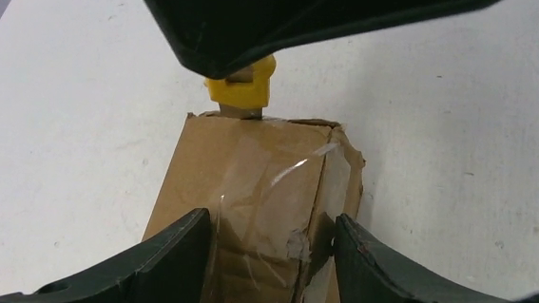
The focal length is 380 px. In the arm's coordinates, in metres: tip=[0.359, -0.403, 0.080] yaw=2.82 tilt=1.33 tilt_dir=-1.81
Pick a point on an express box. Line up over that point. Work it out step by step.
Express box: pixel (256, 193)
Spot straight below the gripper: (270, 221)
Gap right in the picture: about 0.002 m
Gap up in the picture: about 0.005 m
Picture right, in the arm's axes = (cos(yaw), sin(yaw)) = (cos(2.82), sin(2.82)) = (-0.949, 0.316)
Picture up, in the arm's axes = (-sin(yaw), cos(yaw)) = (-0.316, -0.949)
Move = gap right * picture right + gap up * picture up = 0.002 * (-0.949, 0.316) + 0.005 * (-0.316, -0.949) = (-0.003, -0.004) m
New position = tip + move = (0.359, -0.403) + (-0.003, -0.004) = (0.356, -0.407) m
Distance to move = sqrt((-0.003)^2 + (-0.004)^2) = 0.005 m
Already lined up (within 0.02 m)? 0.005 < 0.02, so yes
